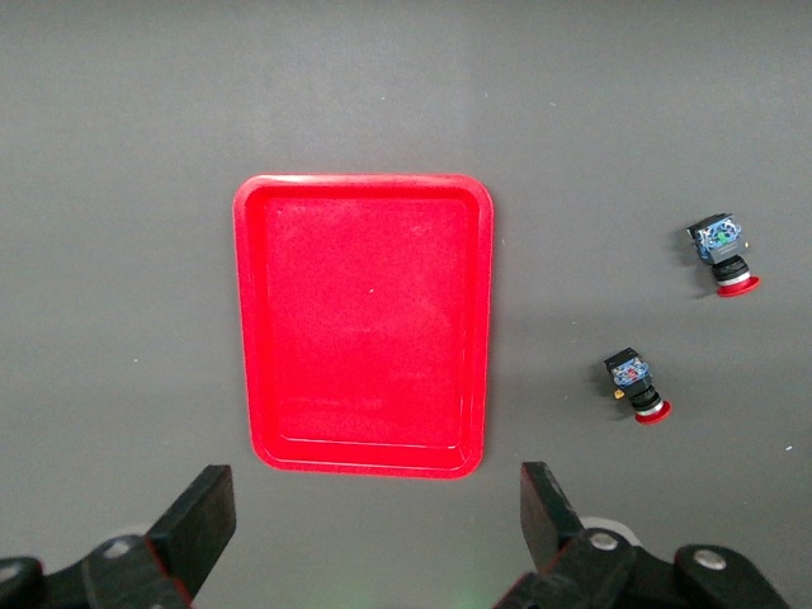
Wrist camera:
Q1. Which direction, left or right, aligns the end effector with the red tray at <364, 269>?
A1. left

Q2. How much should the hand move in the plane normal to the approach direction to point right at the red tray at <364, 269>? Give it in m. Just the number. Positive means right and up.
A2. [-0.039, 0.073]

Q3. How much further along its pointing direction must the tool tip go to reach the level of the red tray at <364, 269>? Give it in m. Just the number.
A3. 0.378

